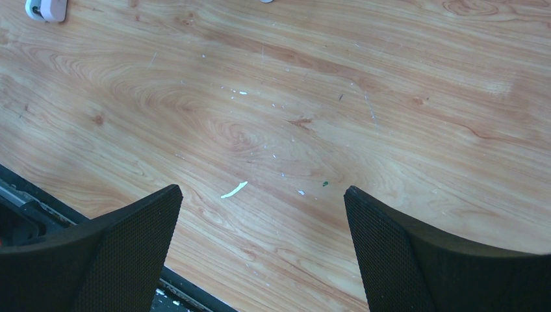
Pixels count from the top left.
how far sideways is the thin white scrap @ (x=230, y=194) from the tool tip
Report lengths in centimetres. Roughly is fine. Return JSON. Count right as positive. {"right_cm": -4}
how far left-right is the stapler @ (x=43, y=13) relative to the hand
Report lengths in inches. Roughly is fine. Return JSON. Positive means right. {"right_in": -12}
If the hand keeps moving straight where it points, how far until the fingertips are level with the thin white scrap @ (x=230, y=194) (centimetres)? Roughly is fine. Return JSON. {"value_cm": 8}
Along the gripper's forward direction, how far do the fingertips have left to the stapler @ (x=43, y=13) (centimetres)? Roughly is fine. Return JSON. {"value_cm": 30}
